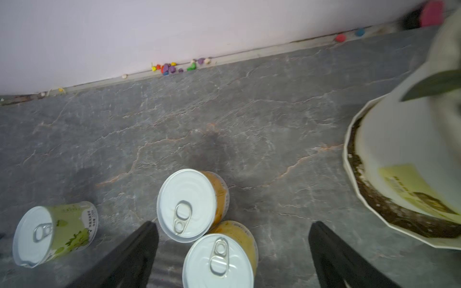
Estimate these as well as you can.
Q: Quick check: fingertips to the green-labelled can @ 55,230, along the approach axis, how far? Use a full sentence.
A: The axial distance from the jaws to the green-labelled can @ 55,230 is 8.4 centimeters.
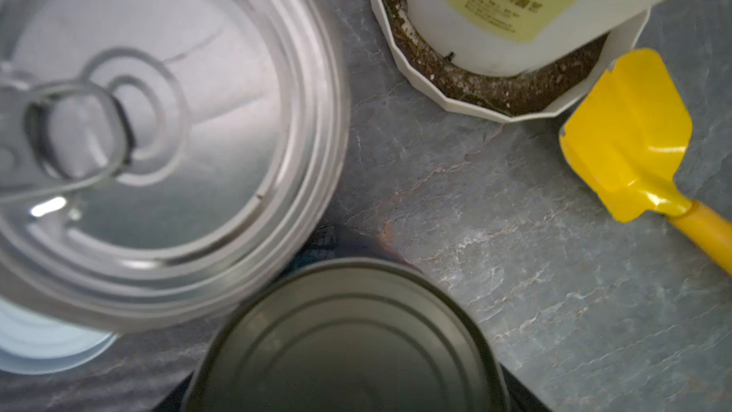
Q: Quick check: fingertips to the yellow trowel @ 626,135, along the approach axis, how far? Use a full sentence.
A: The axial distance from the jaws to the yellow trowel @ 626,135 is 10.0 centimeters.
